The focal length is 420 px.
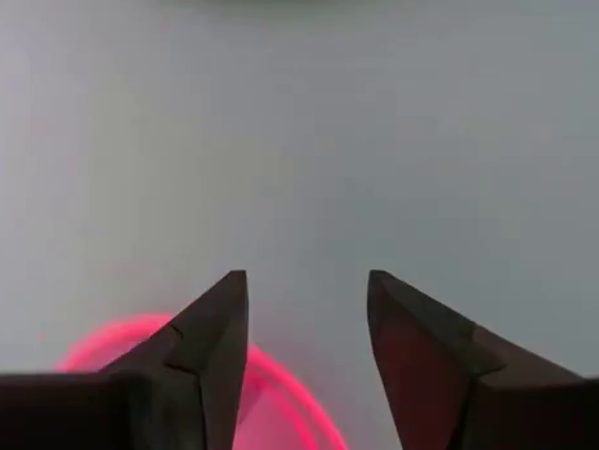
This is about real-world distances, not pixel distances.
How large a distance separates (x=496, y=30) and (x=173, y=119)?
131 mm

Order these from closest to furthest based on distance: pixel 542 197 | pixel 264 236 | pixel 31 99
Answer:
pixel 542 197 < pixel 264 236 < pixel 31 99

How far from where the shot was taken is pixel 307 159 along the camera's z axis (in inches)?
6.61

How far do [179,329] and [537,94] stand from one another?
0.463 feet

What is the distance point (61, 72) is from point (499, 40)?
0.194 metres

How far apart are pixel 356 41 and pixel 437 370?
12.8 centimetres

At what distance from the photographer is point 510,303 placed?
15.1cm

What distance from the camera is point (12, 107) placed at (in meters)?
0.207

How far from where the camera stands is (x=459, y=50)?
15.2 cm

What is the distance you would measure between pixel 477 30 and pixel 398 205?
0.067 metres

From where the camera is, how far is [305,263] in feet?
0.558

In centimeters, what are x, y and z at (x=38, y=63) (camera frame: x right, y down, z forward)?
(-13.2, -8.1, 20.2)

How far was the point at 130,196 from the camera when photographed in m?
0.191

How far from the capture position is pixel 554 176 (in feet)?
0.478

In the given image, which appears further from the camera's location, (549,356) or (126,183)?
(126,183)

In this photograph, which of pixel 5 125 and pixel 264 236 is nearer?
pixel 264 236

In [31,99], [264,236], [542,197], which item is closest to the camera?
[542,197]

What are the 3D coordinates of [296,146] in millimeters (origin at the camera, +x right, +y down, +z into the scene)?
(-1, -32, 169)

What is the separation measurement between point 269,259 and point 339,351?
0.151 feet

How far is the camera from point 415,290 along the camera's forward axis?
0.090 m

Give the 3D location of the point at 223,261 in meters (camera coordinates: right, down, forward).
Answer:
(-0.033, 0.016, 0.180)

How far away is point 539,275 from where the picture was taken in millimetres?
148

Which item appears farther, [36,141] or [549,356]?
[36,141]
